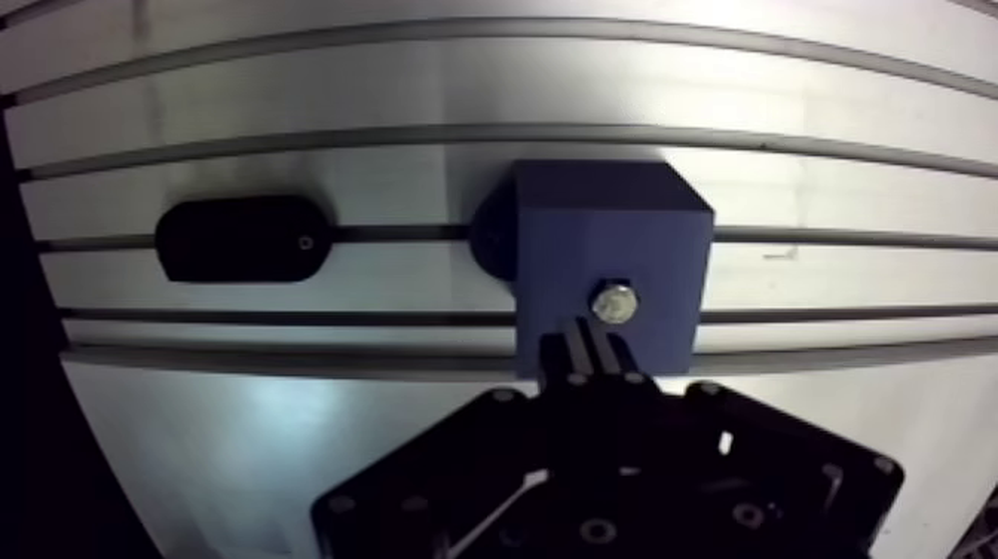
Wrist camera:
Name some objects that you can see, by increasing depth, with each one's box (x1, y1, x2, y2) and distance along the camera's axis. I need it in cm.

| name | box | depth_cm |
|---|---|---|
| blue box | [514, 161, 714, 378] | 20.3 |
| metal bolt | [591, 282, 639, 324] | 21.4 |
| black oval object | [154, 196, 333, 282] | 27.5 |

